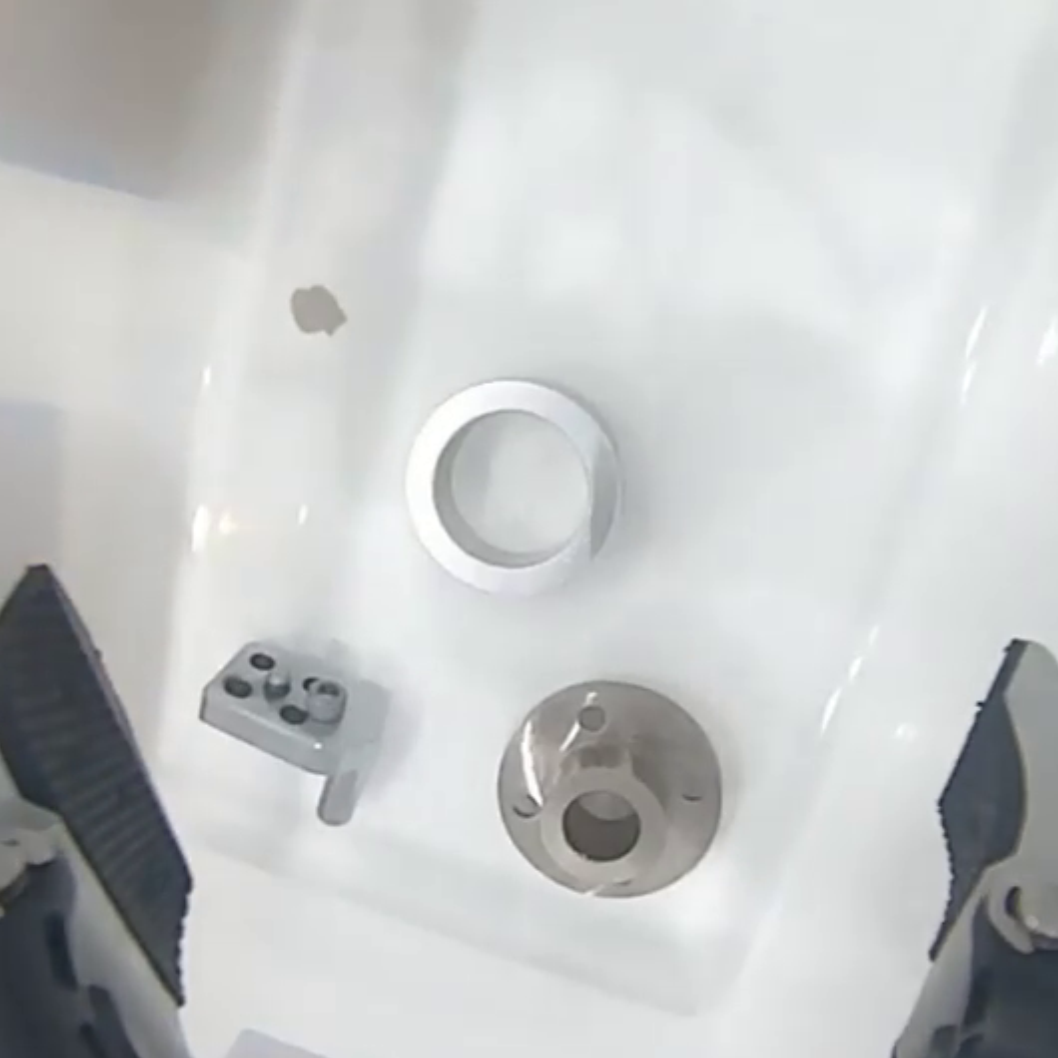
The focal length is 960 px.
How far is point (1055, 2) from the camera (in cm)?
18.6
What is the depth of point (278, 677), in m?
0.237
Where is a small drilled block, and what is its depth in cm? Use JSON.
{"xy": [294, 711], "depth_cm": 23.6}
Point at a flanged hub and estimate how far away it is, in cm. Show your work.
Location: (607, 791)
Edge pixels: (497, 776), (721, 801)
Apparent size = sqrt((721 - 497)^2 + (801 - 776)^2) = 225 px
Physical size ≈ 5.6 cm
Distance from the camera = focal length * physical size / apparent size = 960 * 5.6 / 225 = 23.9 cm
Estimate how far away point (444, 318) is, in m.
0.224
